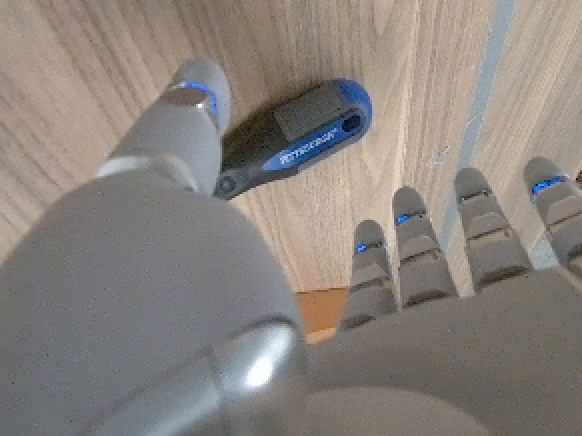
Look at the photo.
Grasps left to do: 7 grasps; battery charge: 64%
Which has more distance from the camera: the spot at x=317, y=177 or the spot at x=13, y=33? Between the spot at x=13, y=33 and the spot at x=317, y=177, the greater distance from the camera belongs to the spot at x=317, y=177.
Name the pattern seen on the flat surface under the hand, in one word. Woodgrain
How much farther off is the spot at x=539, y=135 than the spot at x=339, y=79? Along the optical axis, the spot at x=539, y=135 is offset behind the spot at x=339, y=79 by 20.4 centimeters.
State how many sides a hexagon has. A hexagon has six sides.
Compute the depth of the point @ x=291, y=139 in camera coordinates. The point @ x=291, y=139 is at a depth of 22.0 centimeters.
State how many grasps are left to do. 7 grasps
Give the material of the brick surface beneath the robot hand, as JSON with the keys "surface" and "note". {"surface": "wood-grain", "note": "The surface is not brick; it has a wood-grain look."}
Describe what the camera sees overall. A grey robotic hand with several segmented fingers and a thumb reaches over a wood-grain surface. A blue and dark grey tool handle lies on the surface near the thumb. A pale strip runs across the surface towards the right.
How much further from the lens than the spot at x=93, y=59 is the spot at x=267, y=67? The front-to-back separation from the spot at x=93, y=59 back to the spot at x=267, y=67 is 4.1 centimeters.
